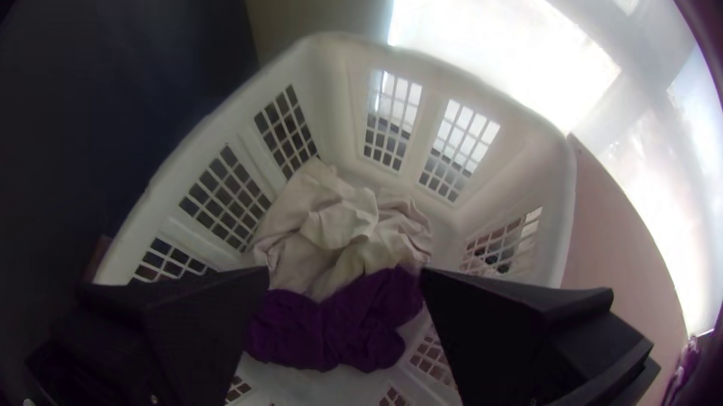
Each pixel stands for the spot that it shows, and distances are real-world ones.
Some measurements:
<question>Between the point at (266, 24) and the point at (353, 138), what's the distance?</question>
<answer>About 60.6 cm</answer>
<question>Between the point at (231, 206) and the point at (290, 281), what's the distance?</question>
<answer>About 15.3 cm</answer>
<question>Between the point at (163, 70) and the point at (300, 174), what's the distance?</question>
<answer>About 54.7 cm</answer>
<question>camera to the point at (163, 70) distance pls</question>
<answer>About 52.5 cm</answer>
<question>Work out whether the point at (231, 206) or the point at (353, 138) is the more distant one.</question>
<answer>The point at (353, 138)</answer>
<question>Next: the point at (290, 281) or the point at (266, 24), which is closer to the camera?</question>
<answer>The point at (290, 281)</answer>
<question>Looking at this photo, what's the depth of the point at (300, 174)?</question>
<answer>About 45.9 cm</answer>
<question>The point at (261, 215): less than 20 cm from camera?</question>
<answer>No</answer>
